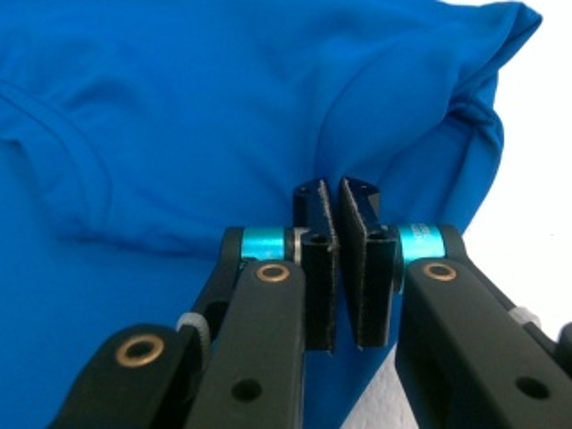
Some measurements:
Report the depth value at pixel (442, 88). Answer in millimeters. 101 millimeters.
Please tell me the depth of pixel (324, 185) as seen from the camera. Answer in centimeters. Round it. Roughly 11 centimeters from the viewpoint.
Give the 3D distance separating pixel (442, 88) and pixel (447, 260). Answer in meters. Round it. That's roughly 0.05 meters.
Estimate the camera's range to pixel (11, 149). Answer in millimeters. Around 156 millimeters.
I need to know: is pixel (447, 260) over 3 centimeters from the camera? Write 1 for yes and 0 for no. 1
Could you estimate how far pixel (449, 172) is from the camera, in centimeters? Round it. Close to 10 centimeters.
